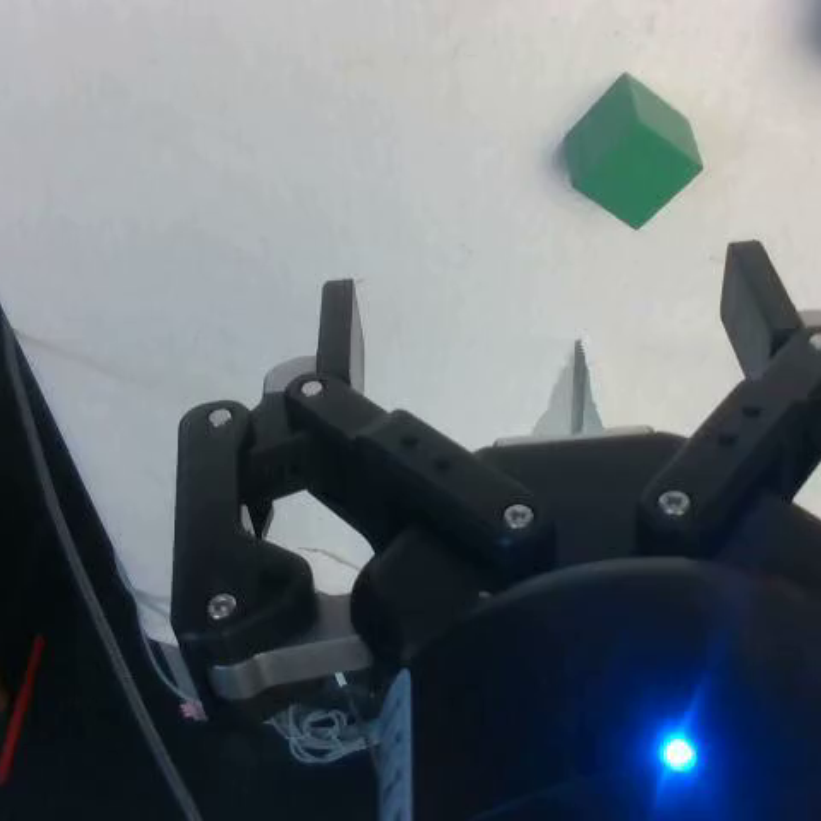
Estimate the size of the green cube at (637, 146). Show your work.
True span ~ 6.3 cm
Edges: (591, 197), (672, 109)
Span in the image = sqrt((672 - 591)**2 + (197 - 109)**2) = 120 px
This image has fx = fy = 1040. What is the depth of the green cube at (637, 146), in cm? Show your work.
Depth = focal length * true span / span in the image = 1040 * 6.3 / 120 = 54.6 cm
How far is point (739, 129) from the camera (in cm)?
58.4
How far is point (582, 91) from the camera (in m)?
0.570
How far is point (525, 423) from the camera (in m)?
0.757
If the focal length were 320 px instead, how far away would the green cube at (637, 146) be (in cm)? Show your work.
Depth = focal length * true span / span in the image = 320 * 6.3 / 120 = 16.8 cm
